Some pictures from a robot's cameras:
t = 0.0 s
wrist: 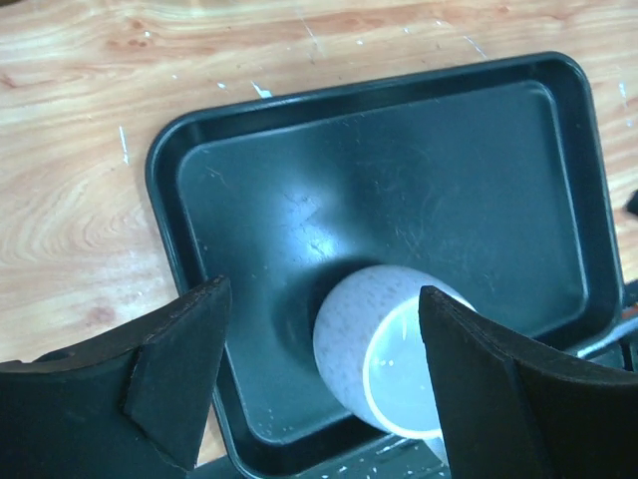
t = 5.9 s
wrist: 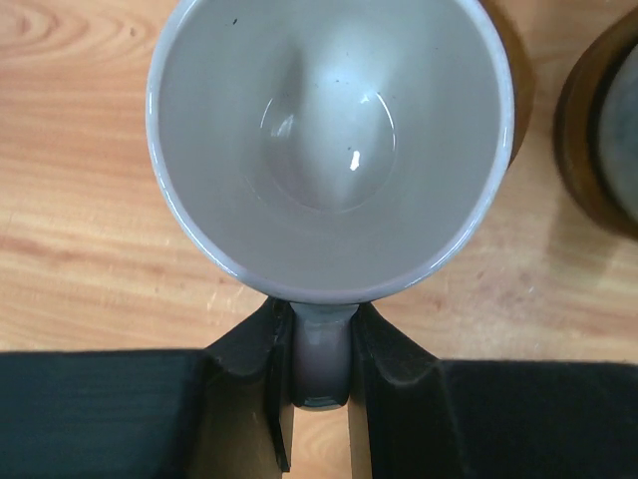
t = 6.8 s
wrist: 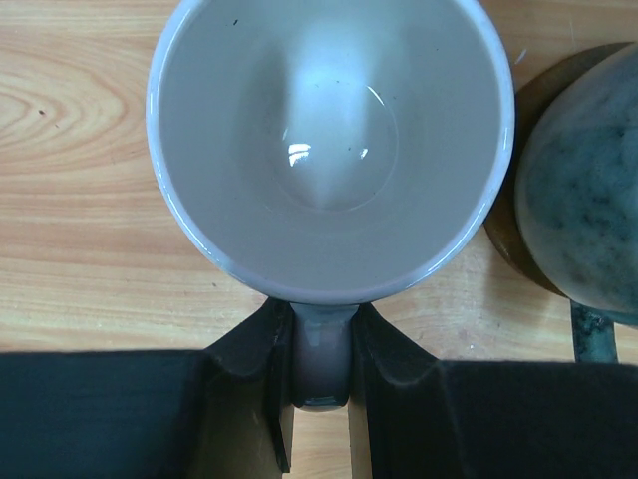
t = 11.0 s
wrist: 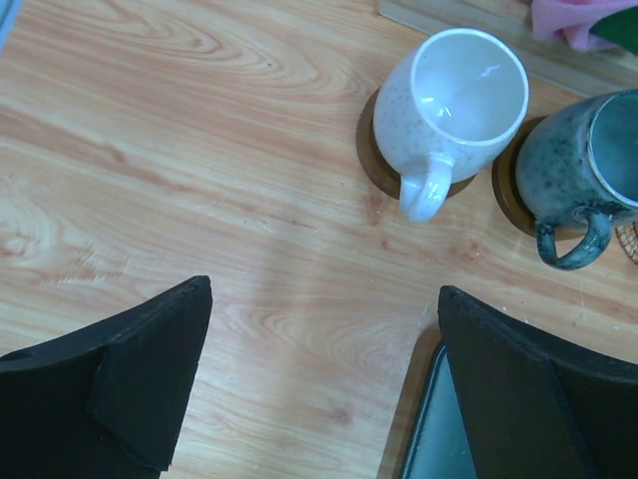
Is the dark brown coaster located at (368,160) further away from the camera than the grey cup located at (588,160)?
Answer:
Yes
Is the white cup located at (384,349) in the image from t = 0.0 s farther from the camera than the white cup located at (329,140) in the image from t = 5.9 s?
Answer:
Yes
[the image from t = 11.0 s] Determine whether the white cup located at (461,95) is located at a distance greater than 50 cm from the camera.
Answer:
No
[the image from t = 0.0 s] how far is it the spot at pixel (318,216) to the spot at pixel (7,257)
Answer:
About 18.6 cm
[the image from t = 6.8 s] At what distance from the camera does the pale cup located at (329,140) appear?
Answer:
About 14.2 cm
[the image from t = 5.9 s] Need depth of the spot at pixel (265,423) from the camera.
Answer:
About 6.7 cm
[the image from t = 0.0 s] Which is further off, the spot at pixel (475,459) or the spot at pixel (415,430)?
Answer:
The spot at pixel (415,430)
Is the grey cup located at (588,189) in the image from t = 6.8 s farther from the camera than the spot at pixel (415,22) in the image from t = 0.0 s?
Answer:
No
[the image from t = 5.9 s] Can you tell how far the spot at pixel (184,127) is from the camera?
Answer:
About 9.6 cm
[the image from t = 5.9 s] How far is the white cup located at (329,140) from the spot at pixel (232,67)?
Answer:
About 4.0 cm
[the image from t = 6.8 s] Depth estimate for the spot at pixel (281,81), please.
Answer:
About 12.8 cm
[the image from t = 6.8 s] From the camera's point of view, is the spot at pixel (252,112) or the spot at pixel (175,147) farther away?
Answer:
The spot at pixel (252,112)
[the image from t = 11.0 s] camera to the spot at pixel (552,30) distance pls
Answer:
About 26.4 cm
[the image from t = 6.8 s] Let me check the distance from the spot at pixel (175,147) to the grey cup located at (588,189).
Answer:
About 10.6 cm
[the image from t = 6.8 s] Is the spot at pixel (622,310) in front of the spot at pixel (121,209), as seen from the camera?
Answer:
Yes
